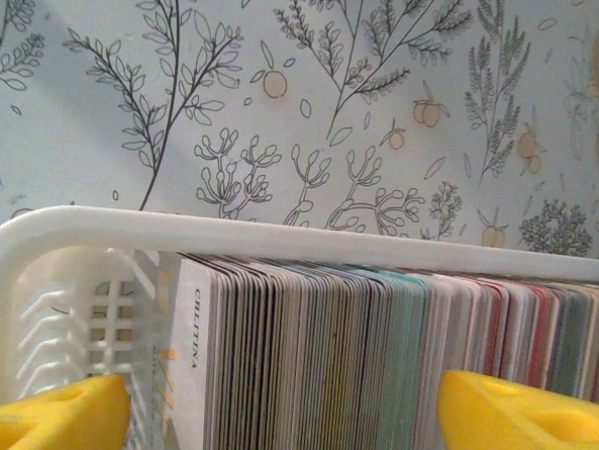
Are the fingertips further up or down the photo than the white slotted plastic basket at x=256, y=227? down
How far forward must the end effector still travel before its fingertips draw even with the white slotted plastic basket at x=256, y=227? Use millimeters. 19 mm
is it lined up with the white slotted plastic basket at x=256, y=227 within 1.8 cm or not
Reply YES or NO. NO
